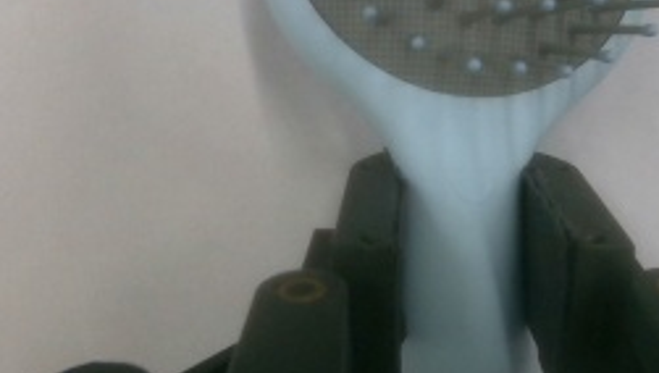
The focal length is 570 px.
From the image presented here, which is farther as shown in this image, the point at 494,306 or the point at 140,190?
the point at 140,190

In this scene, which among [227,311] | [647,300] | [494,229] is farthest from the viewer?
[227,311]

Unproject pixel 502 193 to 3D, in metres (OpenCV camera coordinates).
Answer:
(0.027, 0.001, 0.087)

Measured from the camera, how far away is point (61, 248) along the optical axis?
122 millimetres

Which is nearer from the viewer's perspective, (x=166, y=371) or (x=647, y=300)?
(x=647, y=300)

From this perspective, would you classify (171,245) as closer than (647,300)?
No

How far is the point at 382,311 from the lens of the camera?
0.073 meters

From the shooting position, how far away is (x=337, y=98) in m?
0.119

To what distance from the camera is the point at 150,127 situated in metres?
0.122

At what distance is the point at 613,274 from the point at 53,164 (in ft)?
0.353

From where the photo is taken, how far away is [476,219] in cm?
8.5

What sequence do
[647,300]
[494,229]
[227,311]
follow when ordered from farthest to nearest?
[227,311]
[494,229]
[647,300]

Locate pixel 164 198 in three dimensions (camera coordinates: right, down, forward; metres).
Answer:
(-0.033, 0.002, 0.121)

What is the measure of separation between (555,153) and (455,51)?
4.2cm

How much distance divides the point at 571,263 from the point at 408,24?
0.140ft

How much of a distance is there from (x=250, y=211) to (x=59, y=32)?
0.055 m

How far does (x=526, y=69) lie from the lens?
85 mm

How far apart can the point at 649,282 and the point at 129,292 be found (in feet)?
0.313

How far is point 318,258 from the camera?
0.268 feet

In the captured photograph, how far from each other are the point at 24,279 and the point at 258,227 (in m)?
0.047

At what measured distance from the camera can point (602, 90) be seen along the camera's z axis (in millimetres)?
115

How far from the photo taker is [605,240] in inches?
2.74

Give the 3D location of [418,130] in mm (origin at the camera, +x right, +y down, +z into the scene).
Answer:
(14, -9, 88)
